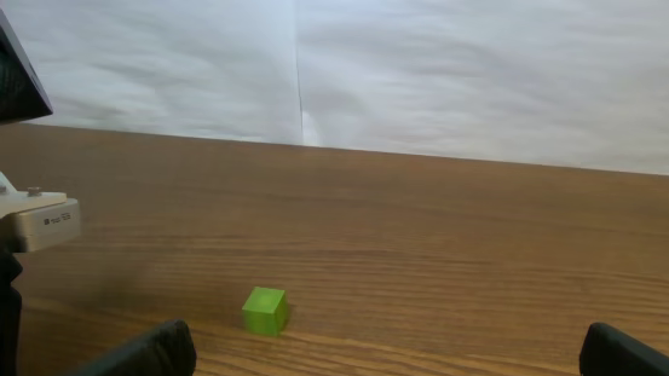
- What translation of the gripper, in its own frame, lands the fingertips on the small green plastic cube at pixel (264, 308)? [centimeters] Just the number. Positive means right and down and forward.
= -9.6, 13.0, 16.1
